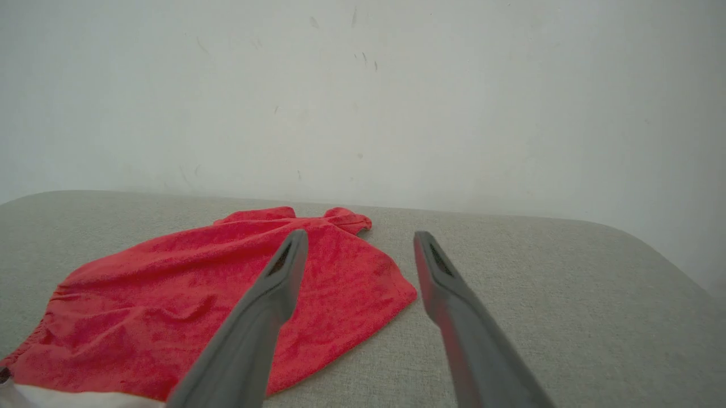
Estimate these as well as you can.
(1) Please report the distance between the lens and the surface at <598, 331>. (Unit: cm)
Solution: approximately 21.9 centimeters
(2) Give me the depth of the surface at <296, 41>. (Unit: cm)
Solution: approximately 43.5 centimeters
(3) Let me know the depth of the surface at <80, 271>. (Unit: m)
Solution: approximately 0.220 meters
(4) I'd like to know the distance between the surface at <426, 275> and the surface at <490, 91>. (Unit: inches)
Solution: approximately 17.3 inches
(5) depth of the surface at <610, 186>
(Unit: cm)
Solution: approximately 46.5 centimeters
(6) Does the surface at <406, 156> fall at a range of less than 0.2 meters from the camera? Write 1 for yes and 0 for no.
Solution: 0
